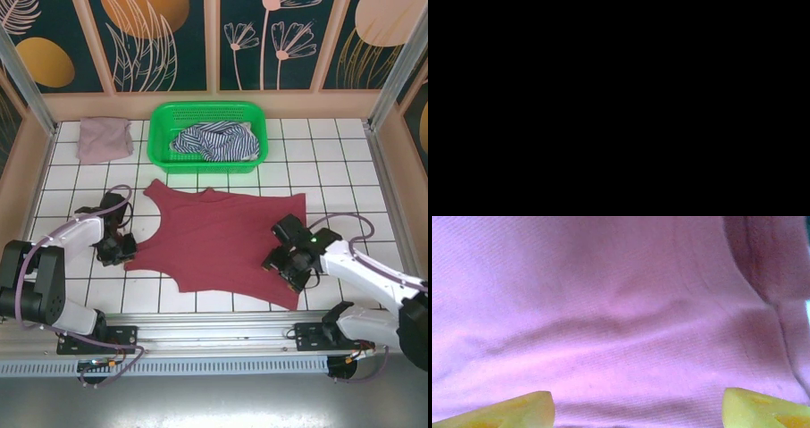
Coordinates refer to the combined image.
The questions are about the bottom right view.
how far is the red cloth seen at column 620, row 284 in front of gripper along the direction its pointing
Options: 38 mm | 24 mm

38 mm

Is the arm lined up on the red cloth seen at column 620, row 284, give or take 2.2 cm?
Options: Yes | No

No

